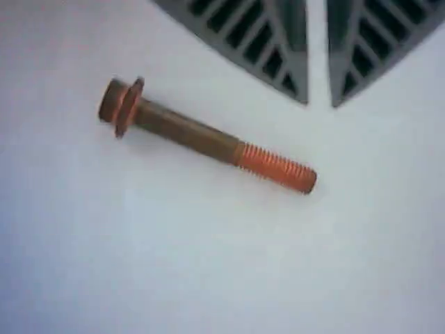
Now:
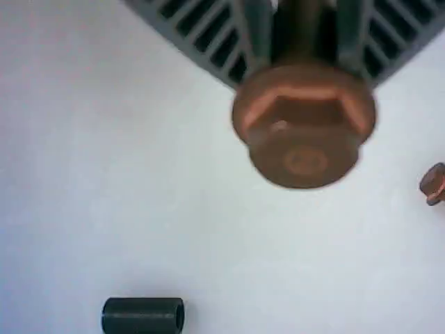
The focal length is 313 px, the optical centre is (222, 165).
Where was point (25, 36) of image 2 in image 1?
out of view
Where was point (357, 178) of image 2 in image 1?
out of view
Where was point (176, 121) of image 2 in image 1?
out of view
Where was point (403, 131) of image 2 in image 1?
out of view
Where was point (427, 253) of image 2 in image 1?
out of view
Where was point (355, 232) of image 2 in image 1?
out of view
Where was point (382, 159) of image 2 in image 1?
out of view
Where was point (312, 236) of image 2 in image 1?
out of view
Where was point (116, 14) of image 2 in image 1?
out of view
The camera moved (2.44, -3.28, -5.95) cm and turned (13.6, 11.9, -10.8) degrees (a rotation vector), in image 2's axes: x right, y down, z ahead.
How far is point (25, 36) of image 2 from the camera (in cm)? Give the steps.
Same point in image 1: out of view, so can't triangulate
Estimated depth ≈ 32.1 cm
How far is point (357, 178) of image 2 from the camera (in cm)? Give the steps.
Same point in image 1: out of view, so can't triangulate
Estimated depth ≈ 32.2 cm
